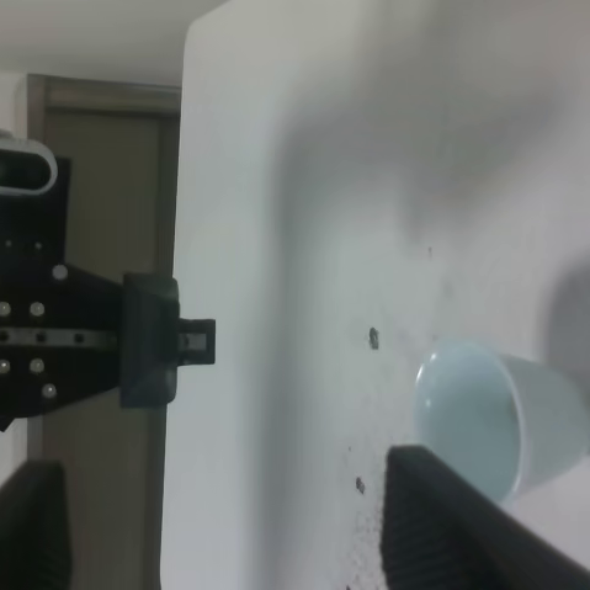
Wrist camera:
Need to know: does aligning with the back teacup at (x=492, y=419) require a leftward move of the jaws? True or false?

false

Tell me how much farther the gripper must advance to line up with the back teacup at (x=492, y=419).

About 11.7 centimeters along the axis.

